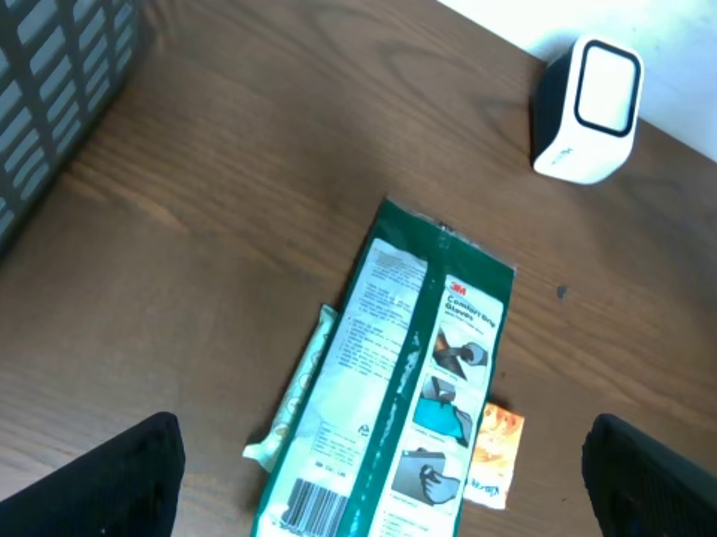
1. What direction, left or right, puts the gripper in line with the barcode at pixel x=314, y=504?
Left
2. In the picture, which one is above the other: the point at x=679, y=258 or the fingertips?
The point at x=679, y=258
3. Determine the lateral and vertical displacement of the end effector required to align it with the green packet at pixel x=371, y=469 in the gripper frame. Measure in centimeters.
Left 1 cm and down 19 cm
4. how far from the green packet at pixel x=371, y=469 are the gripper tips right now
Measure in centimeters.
25 cm
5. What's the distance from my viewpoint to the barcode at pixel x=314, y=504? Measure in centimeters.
31 cm
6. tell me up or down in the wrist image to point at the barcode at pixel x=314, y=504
Down
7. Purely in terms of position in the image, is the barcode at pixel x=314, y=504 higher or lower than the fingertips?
Lower
